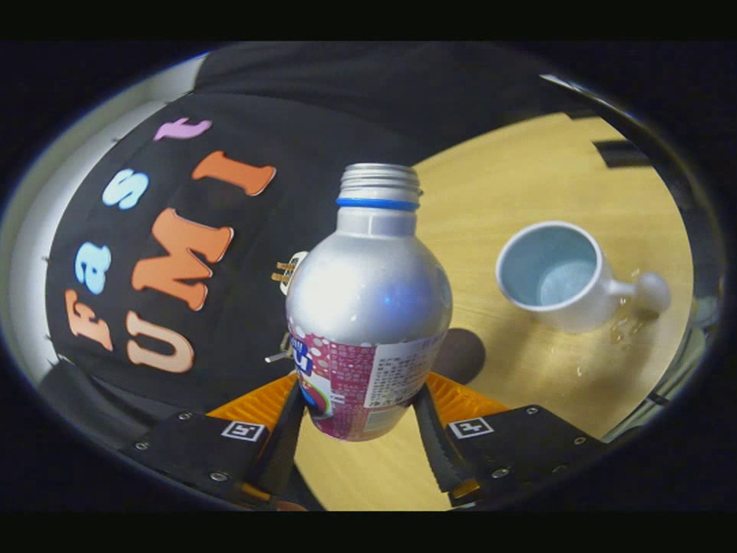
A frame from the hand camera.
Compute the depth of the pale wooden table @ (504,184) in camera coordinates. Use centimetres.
28 centimetres.
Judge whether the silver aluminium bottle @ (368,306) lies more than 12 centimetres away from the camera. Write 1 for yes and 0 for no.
0
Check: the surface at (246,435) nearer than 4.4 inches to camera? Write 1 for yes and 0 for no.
1
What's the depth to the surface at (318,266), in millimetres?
84 millimetres.
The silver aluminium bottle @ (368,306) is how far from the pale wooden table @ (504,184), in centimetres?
32 centimetres.
